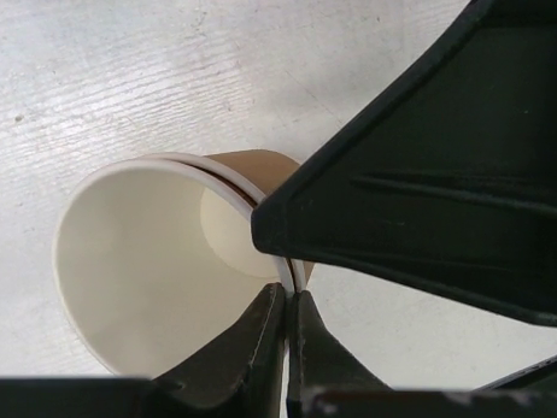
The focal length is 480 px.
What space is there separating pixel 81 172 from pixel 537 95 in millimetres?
244

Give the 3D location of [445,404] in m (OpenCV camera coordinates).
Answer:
(0.011, 0.013, 0.031)

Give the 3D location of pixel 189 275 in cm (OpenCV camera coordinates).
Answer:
(-3.8, 2.9, 20.4)

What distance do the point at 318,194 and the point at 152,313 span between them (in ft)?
0.332

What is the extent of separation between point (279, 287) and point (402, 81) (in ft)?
0.229

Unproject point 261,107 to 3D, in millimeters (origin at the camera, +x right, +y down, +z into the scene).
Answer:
(-10, -60, 287)

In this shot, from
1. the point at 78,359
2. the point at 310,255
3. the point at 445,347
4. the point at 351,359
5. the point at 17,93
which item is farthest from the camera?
the point at 445,347

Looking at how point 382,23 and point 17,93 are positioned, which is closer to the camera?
point 17,93

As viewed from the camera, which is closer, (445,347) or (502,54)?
(502,54)

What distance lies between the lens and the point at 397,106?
0.340 feet

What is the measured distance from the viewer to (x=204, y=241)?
217 mm

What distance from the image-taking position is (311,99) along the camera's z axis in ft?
0.958

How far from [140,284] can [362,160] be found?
11.5 centimetres

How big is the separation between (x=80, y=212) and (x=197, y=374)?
100mm

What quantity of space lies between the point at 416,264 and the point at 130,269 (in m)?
0.118

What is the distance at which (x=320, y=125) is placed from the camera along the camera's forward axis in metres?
0.294

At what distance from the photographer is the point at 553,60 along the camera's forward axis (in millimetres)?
88

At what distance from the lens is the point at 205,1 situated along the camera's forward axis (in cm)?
27.6

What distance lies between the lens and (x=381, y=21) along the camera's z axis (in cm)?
29.4

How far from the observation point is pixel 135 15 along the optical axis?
0.888 feet

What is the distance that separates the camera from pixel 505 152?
9.7cm

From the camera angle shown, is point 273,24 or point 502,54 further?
point 273,24

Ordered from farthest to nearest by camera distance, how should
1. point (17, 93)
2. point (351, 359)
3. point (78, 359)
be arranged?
point (78, 359), point (17, 93), point (351, 359)
